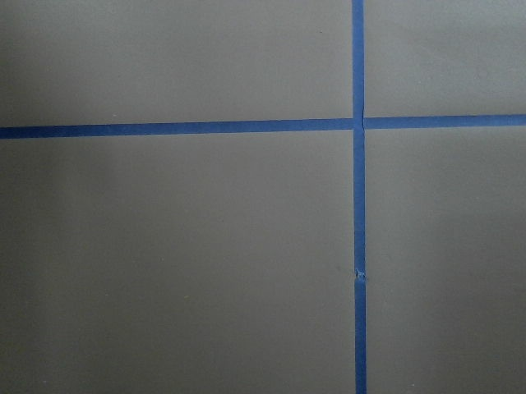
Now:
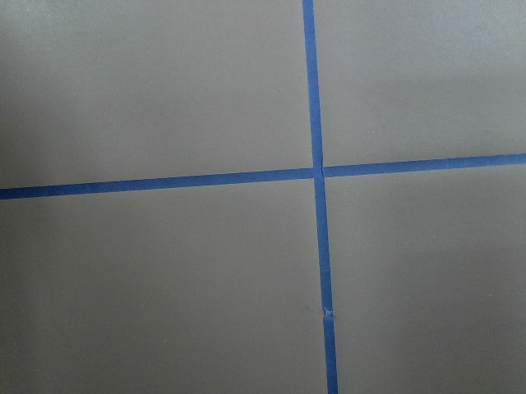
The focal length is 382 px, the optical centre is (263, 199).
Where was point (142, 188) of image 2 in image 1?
[167, 132]
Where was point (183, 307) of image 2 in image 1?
[206, 262]
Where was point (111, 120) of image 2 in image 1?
[136, 56]
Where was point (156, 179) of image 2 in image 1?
[183, 123]
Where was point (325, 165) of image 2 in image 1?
[365, 116]
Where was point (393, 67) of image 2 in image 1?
[445, 12]
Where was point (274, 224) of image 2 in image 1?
[308, 177]
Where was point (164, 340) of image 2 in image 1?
[185, 296]
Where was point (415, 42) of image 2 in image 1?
out of view
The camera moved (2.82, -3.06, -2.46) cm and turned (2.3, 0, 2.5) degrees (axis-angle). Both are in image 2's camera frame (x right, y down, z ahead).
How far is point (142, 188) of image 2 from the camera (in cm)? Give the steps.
In image 1: (167, 132)
Lens distortion: small
With the camera's turn undone = (167, 132) rotated by (-2.3, 0, -2.5) degrees = (165, 152)
Parallax in y = 152 − 188 = -36 px
Pixels from centre = 152 − 199 = -47 px
Depth = (focal length × move down − pixels from centre × move ahead) / parallax = (382 × (-3.06) − (-47) × (-2.46)) / (-36) = (-1168.92 − 115.62) / (-36) = -1284.54 / (-36) = 35.7 cm
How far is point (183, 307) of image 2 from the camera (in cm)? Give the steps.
In image 1: (206, 262)
Lens distortion: small
With the camera's turn undone = (206, 262) rotated by (-2.3, 0, -2.5) degrees = (209, 280)
Parallax in y = 280 − 307 = -27 px
Pixels from centre = 280 − 199 = 81 px
Depth = (focal length × move down − pixels from centre × move ahead) / parallax = (382 × (-3.06) − 81 × (-2.46)) / (-27) = (-1168.92 − (-199.26)) / (-27) = -969.66 / (-27) = 35.9 cm
